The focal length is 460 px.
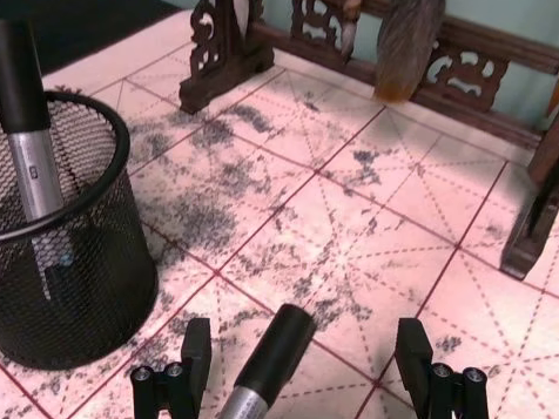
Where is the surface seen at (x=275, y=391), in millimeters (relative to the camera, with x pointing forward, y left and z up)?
(206, 2, -80)

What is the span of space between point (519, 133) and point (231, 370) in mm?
203

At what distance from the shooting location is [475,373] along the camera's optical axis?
0.447 ft

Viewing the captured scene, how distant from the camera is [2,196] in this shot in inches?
9.02

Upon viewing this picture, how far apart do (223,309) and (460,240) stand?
0.147 meters

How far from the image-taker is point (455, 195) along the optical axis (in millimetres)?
304

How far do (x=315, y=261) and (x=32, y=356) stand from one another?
0.485 feet

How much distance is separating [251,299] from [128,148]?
0.107 m

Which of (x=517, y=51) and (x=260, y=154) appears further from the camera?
(x=260, y=154)

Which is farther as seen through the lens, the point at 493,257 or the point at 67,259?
the point at 493,257

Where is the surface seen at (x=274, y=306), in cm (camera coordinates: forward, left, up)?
(24.6, 0.3, -5.1)

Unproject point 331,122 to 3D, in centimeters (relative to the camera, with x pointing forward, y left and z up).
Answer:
(35.7, -4.1, 6.8)

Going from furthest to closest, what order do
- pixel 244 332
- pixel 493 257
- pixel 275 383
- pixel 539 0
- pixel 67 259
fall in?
pixel 539 0, pixel 493 257, pixel 244 332, pixel 275 383, pixel 67 259

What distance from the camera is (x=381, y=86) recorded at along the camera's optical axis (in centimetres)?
27.0

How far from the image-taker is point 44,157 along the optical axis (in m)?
0.199

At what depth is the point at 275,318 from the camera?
0.745 ft

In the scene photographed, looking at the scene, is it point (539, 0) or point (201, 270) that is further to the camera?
point (539, 0)

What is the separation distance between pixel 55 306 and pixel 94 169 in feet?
0.234

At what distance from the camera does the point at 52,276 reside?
17.8 centimetres

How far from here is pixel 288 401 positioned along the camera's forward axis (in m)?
0.214

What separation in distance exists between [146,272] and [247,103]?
18.5cm

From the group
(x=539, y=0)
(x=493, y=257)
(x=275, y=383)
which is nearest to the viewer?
(x=275, y=383)

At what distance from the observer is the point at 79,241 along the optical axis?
176 mm
